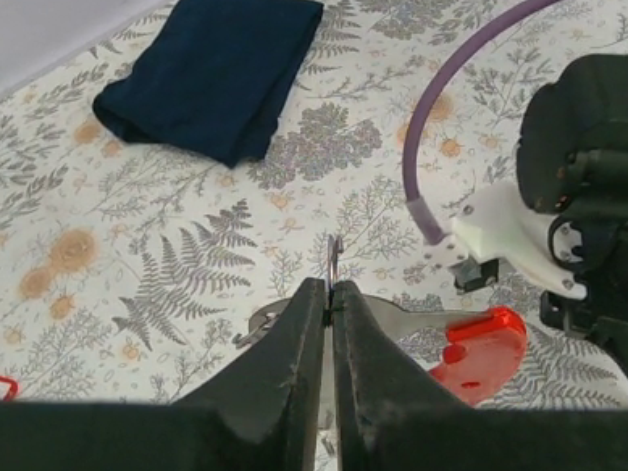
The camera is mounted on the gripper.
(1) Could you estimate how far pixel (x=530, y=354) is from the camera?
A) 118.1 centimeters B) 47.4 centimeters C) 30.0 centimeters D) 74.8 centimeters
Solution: B
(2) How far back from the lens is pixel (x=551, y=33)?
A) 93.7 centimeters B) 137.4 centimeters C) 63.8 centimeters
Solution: C
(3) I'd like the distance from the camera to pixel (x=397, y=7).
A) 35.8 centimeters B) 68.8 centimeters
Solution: B
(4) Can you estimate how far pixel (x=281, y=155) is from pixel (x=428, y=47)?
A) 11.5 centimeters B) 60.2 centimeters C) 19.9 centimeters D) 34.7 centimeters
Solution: C
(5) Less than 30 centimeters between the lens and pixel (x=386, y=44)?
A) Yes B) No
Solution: B
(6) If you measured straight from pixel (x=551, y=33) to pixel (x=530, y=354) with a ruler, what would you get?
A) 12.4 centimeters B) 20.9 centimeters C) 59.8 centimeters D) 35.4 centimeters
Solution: D
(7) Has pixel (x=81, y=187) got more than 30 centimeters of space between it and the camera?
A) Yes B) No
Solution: A
